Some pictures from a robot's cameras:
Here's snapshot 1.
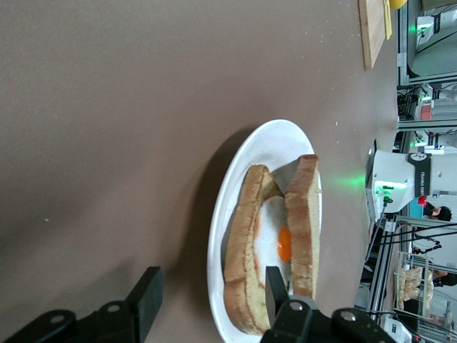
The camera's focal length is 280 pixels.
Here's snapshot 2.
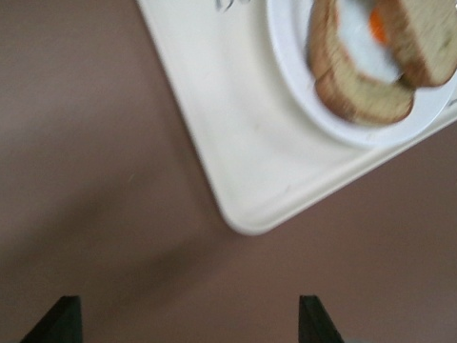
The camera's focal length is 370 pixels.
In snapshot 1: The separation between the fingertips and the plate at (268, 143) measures 14.4 centimeters.
